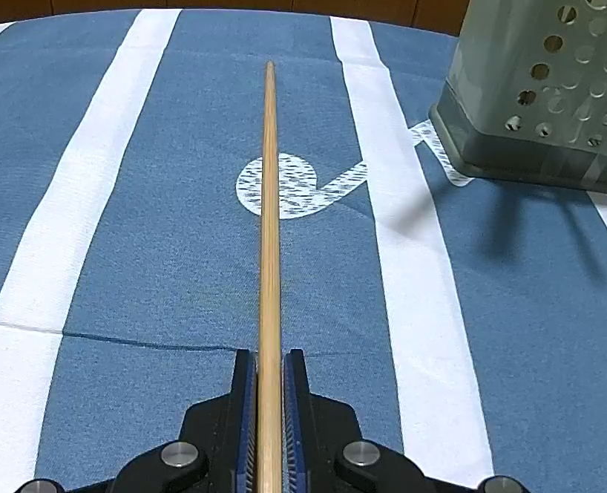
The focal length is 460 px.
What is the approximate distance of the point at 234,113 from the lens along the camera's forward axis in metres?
0.202

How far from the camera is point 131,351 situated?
0.123 meters

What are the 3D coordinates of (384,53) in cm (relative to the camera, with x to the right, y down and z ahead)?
(5.1, -11.9, 26.4)

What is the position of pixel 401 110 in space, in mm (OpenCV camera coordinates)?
(50, -69, 223)

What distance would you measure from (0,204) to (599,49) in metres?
0.247

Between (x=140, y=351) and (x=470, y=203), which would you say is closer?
(x=140, y=351)

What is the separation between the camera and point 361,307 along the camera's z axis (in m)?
0.144

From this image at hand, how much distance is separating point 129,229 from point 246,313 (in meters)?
0.053

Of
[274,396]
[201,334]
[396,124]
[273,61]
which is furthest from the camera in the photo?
[273,61]

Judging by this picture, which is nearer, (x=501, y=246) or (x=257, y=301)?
(x=257, y=301)

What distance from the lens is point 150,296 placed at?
13.6 centimetres

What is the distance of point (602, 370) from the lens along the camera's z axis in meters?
0.139

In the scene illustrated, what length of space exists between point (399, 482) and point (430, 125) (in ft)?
0.615

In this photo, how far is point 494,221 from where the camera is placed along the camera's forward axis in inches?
7.11

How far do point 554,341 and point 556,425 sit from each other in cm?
3.3

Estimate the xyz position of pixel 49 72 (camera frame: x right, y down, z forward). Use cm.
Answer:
(-13.7, -9.7, 21.0)

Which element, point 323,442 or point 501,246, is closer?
point 323,442

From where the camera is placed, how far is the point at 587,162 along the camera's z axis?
0.645ft

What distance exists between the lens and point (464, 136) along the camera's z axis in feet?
0.634

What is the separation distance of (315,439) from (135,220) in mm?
106

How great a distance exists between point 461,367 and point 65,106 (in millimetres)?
203

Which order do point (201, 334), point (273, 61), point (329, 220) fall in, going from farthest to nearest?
1. point (273, 61)
2. point (329, 220)
3. point (201, 334)

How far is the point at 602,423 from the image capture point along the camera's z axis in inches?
4.92
